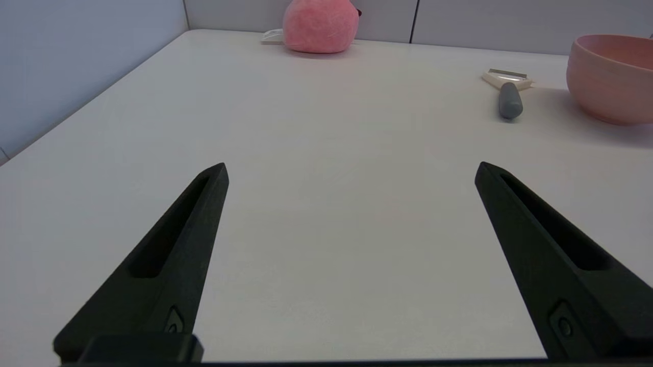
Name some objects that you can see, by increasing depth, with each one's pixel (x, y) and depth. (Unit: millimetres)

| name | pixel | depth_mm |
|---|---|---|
| pink bowl | [610, 77] | 347 |
| vegetable peeler | [509, 83] | 445 |
| pink plush toy | [309, 26] | 483 |

